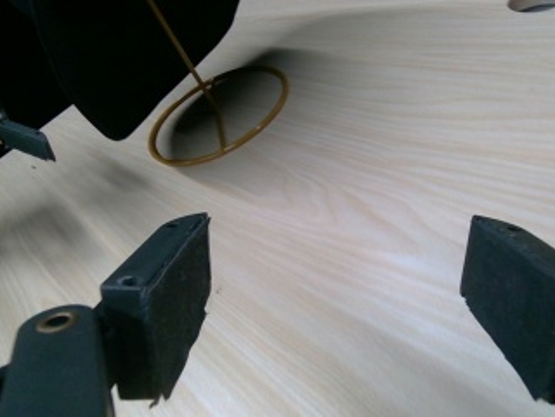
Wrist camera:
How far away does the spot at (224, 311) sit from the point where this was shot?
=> 23.3 cm
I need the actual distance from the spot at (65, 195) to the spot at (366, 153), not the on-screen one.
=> 32.6 cm
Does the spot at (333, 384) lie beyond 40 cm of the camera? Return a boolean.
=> false
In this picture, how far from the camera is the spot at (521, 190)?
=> 20.2 cm
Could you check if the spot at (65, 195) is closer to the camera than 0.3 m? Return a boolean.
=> false
